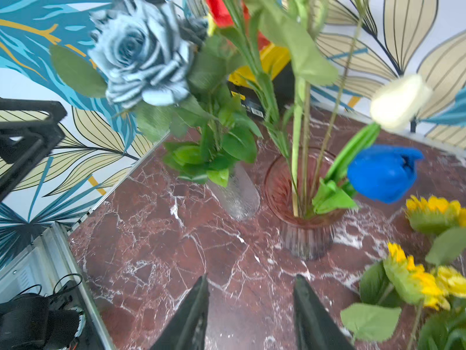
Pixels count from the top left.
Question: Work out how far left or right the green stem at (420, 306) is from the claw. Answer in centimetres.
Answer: right: 24.5

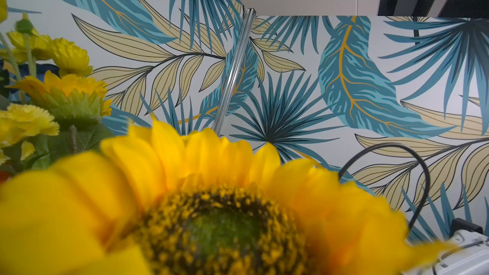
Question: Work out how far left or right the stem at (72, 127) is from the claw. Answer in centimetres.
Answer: left: 18.9

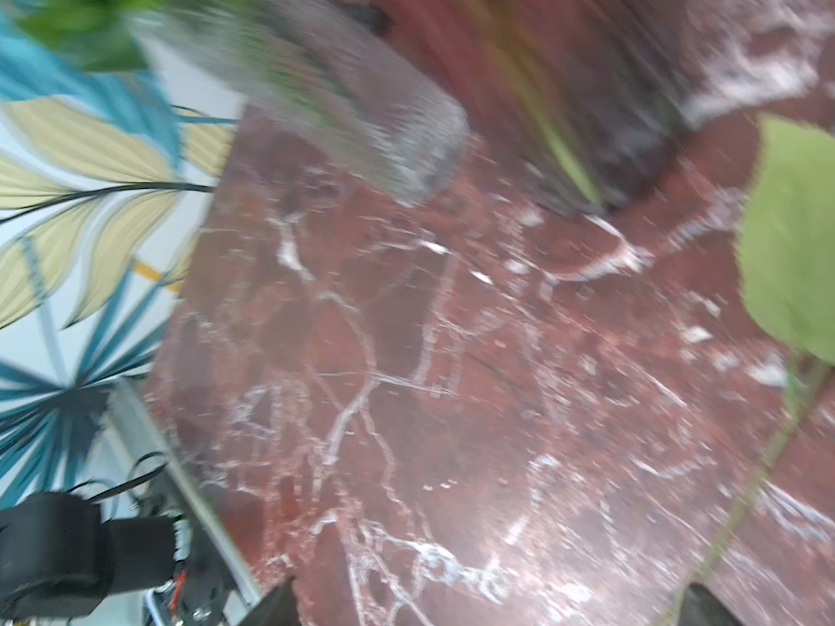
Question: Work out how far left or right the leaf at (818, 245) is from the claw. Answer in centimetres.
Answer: right: 12.0

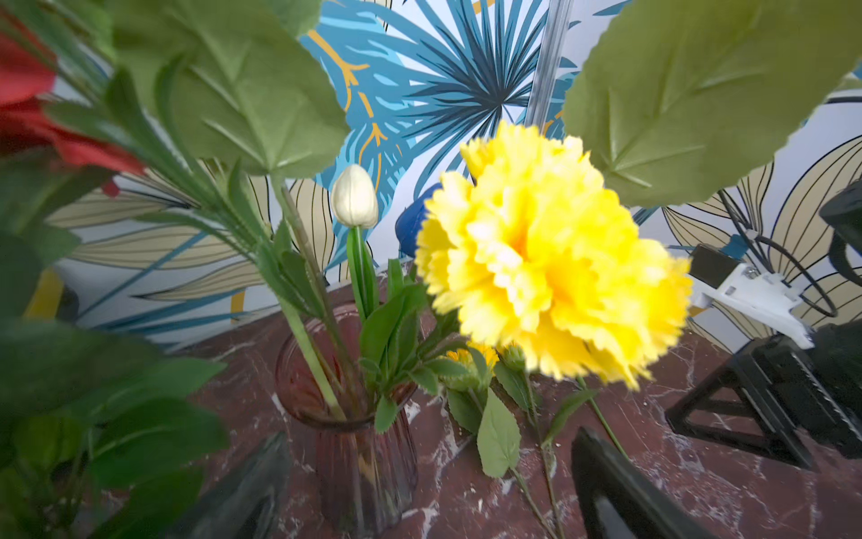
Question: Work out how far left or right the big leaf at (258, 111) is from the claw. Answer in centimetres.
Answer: left: 6.8

